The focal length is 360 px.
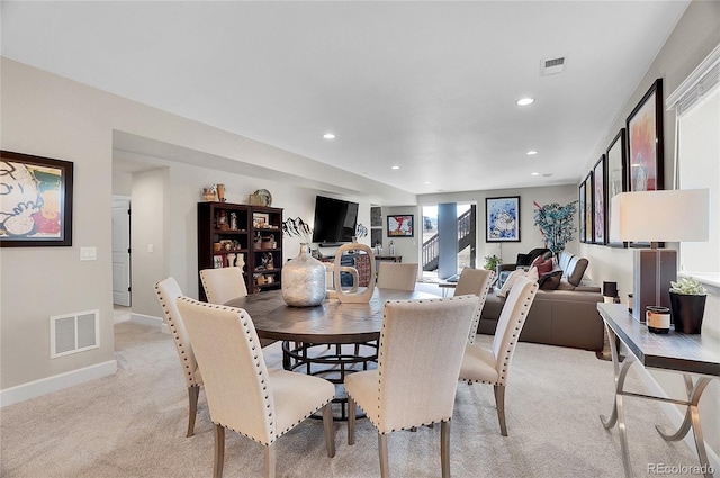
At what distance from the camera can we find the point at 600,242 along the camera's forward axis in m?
4.52

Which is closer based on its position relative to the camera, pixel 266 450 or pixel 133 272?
pixel 266 450

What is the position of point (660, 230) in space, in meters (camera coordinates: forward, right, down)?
(1.62, 1.37, -0.04)

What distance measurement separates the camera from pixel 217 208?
4867 mm

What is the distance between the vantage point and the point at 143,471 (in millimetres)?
1798

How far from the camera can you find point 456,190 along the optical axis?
365 inches

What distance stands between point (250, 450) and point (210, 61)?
255cm

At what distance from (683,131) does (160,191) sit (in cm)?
524

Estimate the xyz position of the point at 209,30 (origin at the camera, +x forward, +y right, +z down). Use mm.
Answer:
(2172, -917, -1270)

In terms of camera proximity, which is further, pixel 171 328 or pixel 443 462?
pixel 171 328

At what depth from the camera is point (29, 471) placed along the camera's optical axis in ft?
6.01

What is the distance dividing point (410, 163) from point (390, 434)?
4.43 metres

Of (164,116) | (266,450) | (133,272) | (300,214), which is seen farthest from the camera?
(300,214)

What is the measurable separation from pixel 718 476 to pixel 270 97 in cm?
376

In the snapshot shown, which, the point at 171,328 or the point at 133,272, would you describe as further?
the point at 133,272

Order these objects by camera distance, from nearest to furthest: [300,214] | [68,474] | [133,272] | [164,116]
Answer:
[68,474] < [164,116] < [133,272] < [300,214]

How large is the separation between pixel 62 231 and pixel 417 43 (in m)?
3.06

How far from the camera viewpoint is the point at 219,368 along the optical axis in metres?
1.51

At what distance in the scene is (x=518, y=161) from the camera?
224 inches

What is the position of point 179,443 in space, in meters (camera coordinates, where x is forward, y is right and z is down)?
(2.04, -1.04, 1.18)

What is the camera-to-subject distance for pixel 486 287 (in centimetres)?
269

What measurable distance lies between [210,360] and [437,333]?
97 centimetres

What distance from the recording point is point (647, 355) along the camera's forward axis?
4.27 feet
